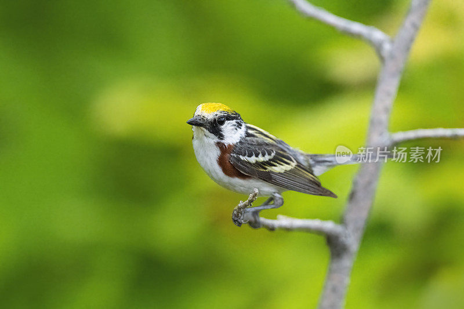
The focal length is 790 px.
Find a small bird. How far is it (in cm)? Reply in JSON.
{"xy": [254, 157], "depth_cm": 33.9}
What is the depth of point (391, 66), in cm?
38.2
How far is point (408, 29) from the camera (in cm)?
39.1
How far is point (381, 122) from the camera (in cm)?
36.7
